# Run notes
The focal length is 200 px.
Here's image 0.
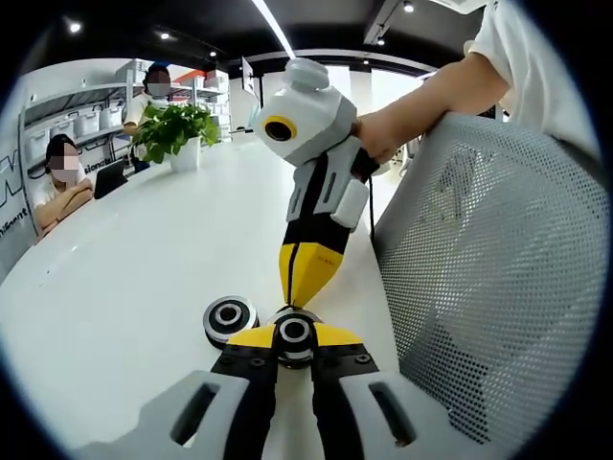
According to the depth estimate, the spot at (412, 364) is 11.7 cm from the camera.
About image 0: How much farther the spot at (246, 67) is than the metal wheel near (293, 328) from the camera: 135.7 cm.
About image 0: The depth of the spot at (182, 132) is 57.5 cm.
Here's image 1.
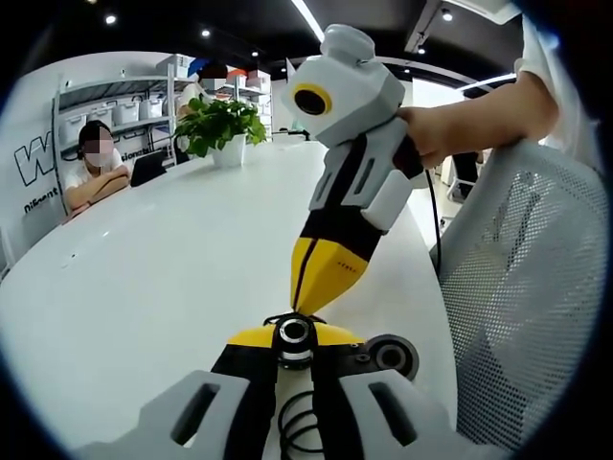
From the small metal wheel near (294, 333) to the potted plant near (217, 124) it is 73.2 cm.
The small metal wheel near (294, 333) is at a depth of 12.6 cm.
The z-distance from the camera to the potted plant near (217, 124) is 61.3 cm.
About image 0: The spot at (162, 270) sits 19.8 cm from the camera.
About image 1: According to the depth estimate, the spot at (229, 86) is 264.3 cm from the camera.
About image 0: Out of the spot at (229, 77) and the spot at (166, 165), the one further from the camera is the spot at (229, 77).
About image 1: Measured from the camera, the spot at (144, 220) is 33.4 cm away.
